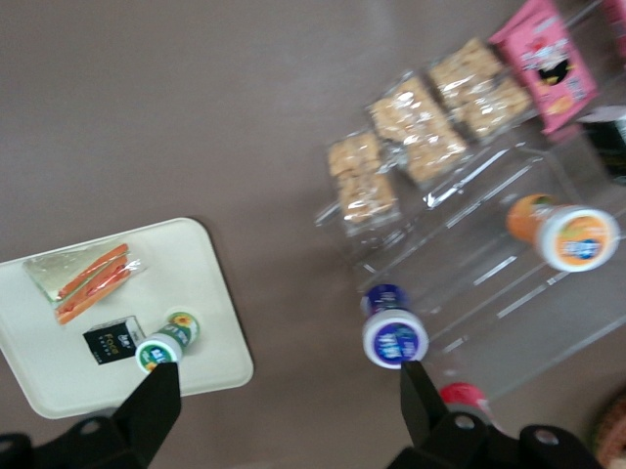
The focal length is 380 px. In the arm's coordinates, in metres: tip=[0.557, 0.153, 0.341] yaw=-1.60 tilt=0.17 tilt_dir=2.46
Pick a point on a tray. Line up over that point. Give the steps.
Tray: pixel (206, 275)
Going straight down, the gripper lands at: (338, 206)
Error right in the image: about -0.183 m
Error up in the image: about -0.096 m
Image right, in the arm's axes = (cos(yaw), sin(yaw)) = (cos(-1.60), sin(-1.60)) = (-0.029, -1.000)
Image up, in the arm's axes = (-sin(yaw), cos(yaw)) = (1.000, -0.029)
Move = error right * image right + error up * image up = -0.183 * (-0.029, -1.000) + (-0.096) * (1.000, -0.029) = (-0.091, 0.186) m
Goal = tip + move = (0.557, 0.153) + (-0.091, 0.186) = (0.466, 0.339) m
Length of the move = sqrt((-0.091)^2 + 0.186^2) = 0.207 m
Lined up to begin with (within 0.02 m)? 0.207 >= 0.02, so no
